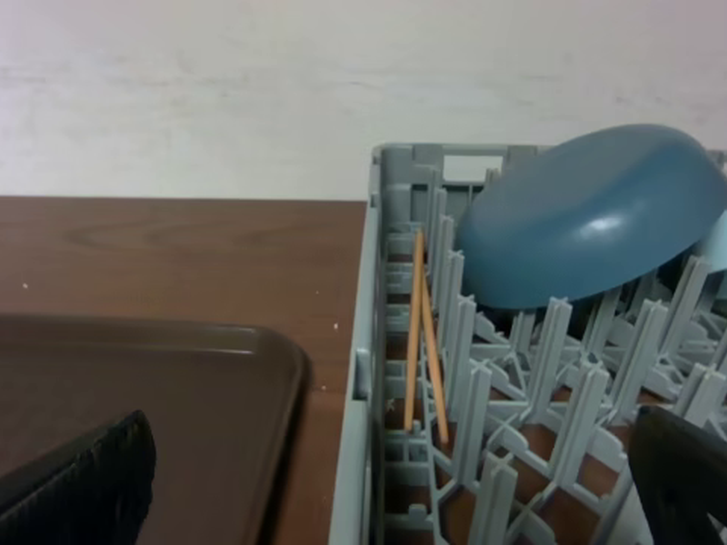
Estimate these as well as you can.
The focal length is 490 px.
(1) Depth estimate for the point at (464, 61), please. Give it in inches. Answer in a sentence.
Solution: It's roughly 20.6 in from the lens.
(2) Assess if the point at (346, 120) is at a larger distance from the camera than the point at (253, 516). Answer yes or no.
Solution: Yes.
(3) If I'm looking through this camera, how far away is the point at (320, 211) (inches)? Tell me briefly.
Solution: Depth: 23.2 in.
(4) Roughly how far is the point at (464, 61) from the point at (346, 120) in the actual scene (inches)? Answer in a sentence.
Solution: It comes to 5.7 in.
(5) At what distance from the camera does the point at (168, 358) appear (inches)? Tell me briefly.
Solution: Roughly 14.4 in.
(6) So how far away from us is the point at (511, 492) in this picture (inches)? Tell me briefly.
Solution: 7.1 in.
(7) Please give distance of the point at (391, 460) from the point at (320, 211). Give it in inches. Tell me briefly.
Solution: 14.5 in
